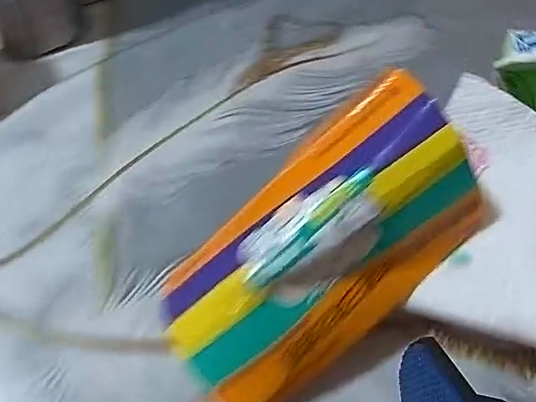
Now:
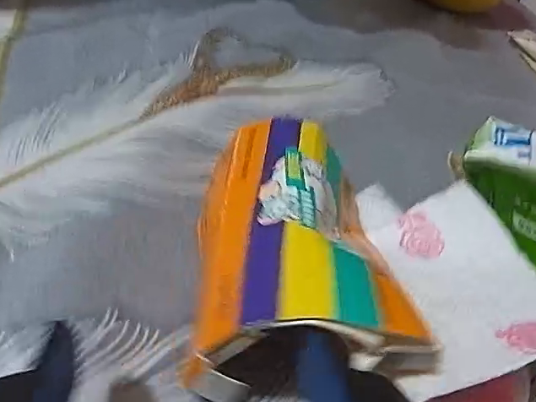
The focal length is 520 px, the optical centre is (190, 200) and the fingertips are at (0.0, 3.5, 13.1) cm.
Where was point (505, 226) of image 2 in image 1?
out of view
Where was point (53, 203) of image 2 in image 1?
[173, 172]
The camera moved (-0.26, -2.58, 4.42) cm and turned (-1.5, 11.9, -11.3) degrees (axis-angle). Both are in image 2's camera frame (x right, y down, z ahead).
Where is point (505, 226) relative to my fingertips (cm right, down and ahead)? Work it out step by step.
Same point in image 1: out of view, so can't triangulate
Estimated depth ≈ 18.2 cm
Right of the camera ≈ 12.7 cm
Down from the camera ≈ 1.1 cm
Offset = (right, down, depth) - fingertips = (12.7, 1.1, 18.2) - (0.0, 3.5, 13.1) = (12.7, -2.4, 5.1) cm
If I closed now, would that point be between the fingertips? no
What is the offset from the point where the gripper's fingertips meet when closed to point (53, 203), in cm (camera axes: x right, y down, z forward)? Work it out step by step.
Same point in image 1: (173, 172)
Lens distortion: small
Without the rotation = (173, 172) rotated by (1.5, -11.9, 11.3) degrees = (71, 144)
Disparity in y = 144 - 203 = -59 px
Pixels from centre = 144 - 200 = -56 px
Depth = (focal length × move down - pixels from centre × move ahead) / disparity = (520 × (-2.58) - (-56) × 4.42) / (-59) = (-1341.6 - (-247.52)) / (-59) = -1094.08 / (-59) = 18.5 cm
Right of the camera = (x - centre x) × depth / focal length = (53 - 190) × 18.5 / 520 = -4.9 cm
Down from the camera = (y - centre y) × depth / focal length = (203 - 200) × 18.5 / 520 = 0.1 cm
Offset = (right, down, depth) - fingertips = (-4.9, 0.1, 18.5) - (0.0, 3.5, 13.1) = (-4.9, -3.4, 5.4) cm
If I closed now, would that point be between the fingertips? no
